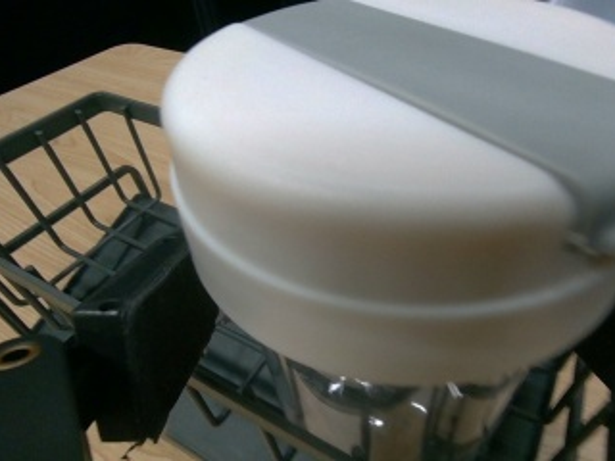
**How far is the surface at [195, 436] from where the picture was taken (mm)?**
About 180 mm

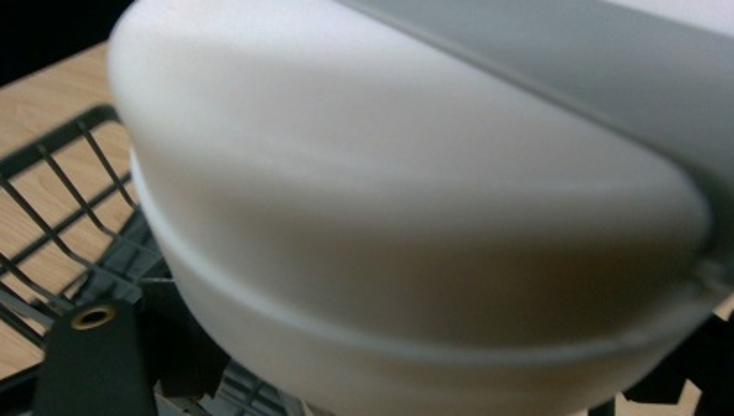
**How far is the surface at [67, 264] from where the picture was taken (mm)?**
About 241 mm

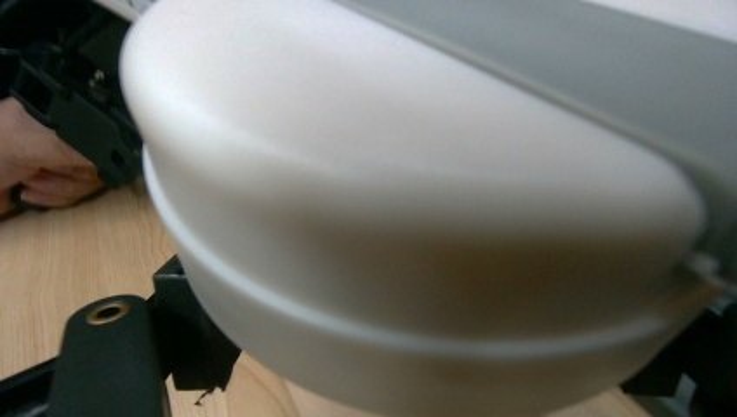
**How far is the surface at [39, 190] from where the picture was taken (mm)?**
About 251 mm

